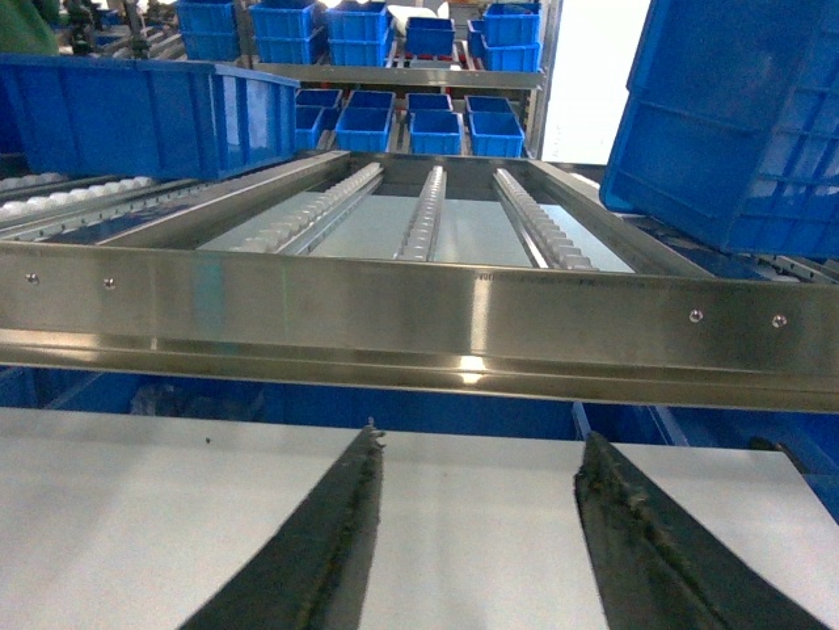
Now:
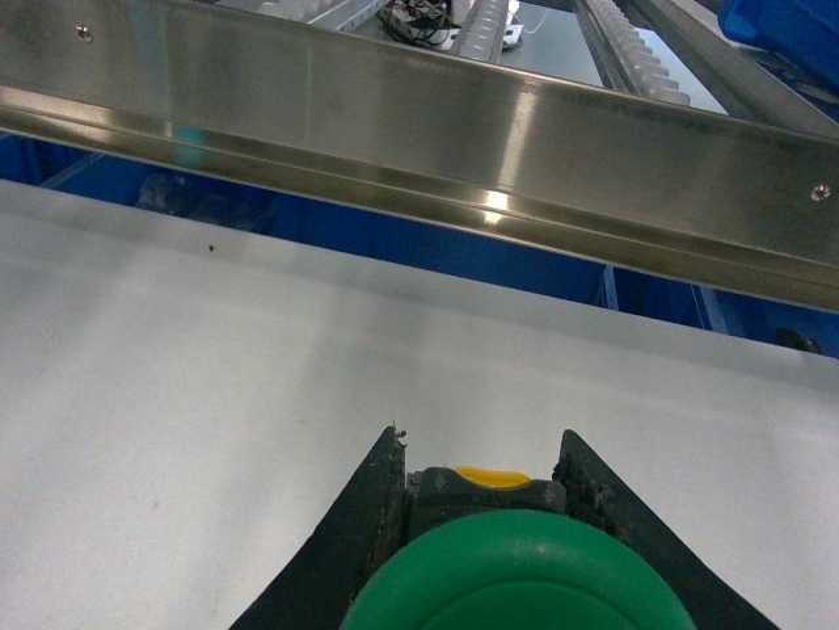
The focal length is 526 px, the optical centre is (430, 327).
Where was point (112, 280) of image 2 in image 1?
[119, 482]
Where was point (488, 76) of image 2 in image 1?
[428, 271]
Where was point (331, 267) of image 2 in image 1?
[317, 441]
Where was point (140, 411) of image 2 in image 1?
[149, 603]
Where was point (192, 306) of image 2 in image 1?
[193, 495]
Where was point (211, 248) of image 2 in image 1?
[208, 441]
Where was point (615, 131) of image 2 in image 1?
[528, 296]
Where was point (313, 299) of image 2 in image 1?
[304, 472]
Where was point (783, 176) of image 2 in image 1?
[664, 309]
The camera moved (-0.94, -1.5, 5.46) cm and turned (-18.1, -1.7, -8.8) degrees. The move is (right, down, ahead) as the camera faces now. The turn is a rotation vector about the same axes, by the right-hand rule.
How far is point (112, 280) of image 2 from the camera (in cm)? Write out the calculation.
Same point in image 1: (119, 482)
Lens distortion: small
Without the rotation = (119, 482) rotated by (18.1, 1.7, 8.8) degrees = (141, 266)
Shift in x = 141 - 112 = 29 px
Pixels from centre = 141 - 430 = -289 px
Depth = (focal length * move right - pixels from centre * move ahead) / shift = (526 * (-0.94) - (-289) * 5.46) / 29 = (-494.44 - (-1577.94)) / 29 = 1083.5 / 29 = 37.4 cm
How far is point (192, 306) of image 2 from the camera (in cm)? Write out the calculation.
Same point in image 1: (193, 495)
Lens distortion: small
Without the rotation = (193, 495) rotated by (18.1, 1.7, 8.8) degrees = (211, 288)
Shift in x = 211 - 192 = 19 px
Pixels from centre = 211 - 430 = -219 px
Depth = (focal length * move right - pixels from centre * move ahead) / shift = (526 * (-0.94) - (-219) * 5.46) / 19 = (-494.44 - (-1195.74)) / 19 = 701.3 / 19 = 36.9 cm
